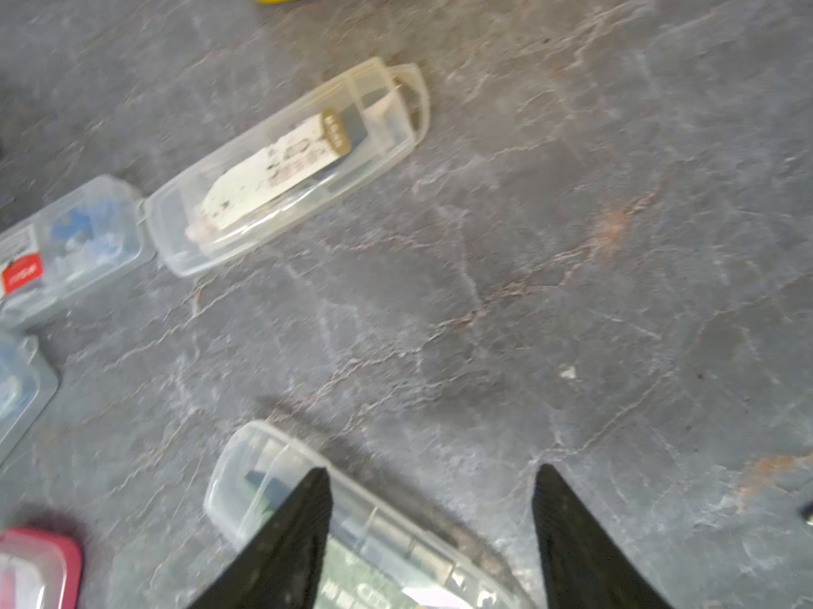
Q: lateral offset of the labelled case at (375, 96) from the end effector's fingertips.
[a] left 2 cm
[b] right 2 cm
[a] left 2 cm
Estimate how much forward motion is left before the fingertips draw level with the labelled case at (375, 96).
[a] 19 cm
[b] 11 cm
[b] 11 cm
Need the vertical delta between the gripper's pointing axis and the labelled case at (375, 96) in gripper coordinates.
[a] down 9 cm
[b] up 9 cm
[b] up 9 cm
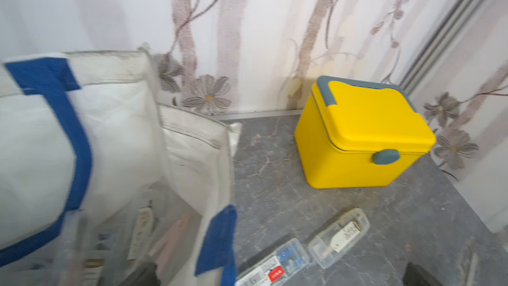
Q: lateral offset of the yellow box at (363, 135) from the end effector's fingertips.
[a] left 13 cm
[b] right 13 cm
[b] right 13 cm
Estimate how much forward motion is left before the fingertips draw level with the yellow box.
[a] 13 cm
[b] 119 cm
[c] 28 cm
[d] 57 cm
[c] 28 cm
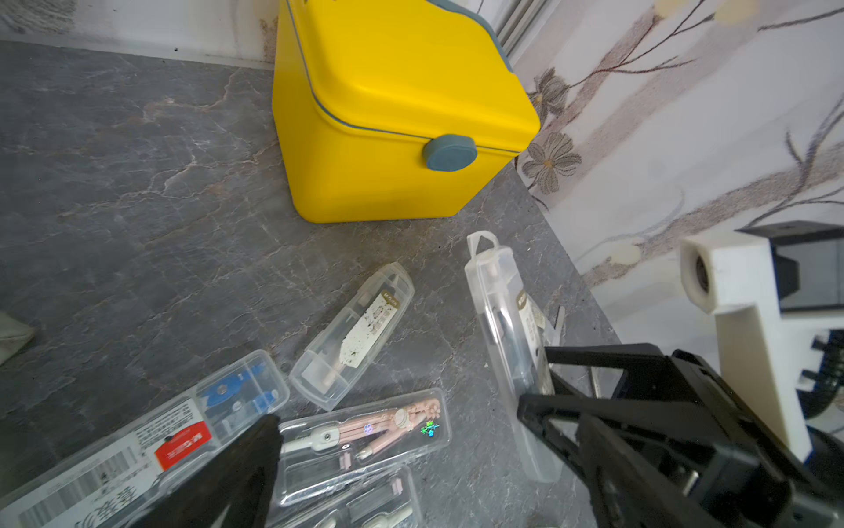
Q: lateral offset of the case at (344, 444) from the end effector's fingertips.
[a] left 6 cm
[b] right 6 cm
[a] left 6 cm
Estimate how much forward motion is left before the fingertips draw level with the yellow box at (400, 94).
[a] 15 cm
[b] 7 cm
[a] 15 cm
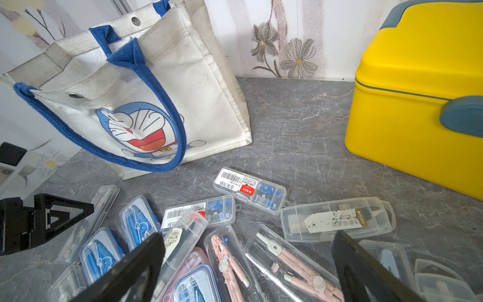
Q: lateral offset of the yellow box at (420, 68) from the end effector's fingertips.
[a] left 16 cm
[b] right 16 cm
[b] right 16 cm
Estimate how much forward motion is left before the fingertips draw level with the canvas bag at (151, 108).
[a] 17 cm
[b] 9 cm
[a] 17 cm
